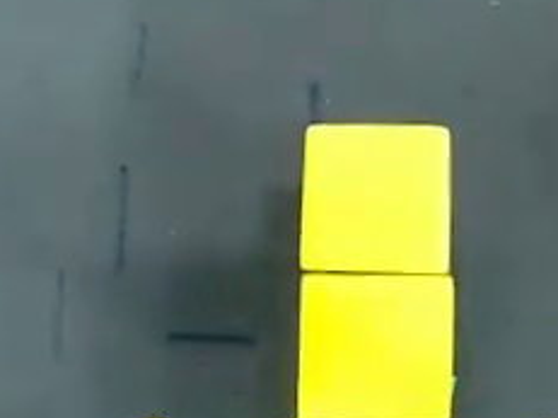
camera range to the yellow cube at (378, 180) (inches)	4.1
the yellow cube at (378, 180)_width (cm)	3.0
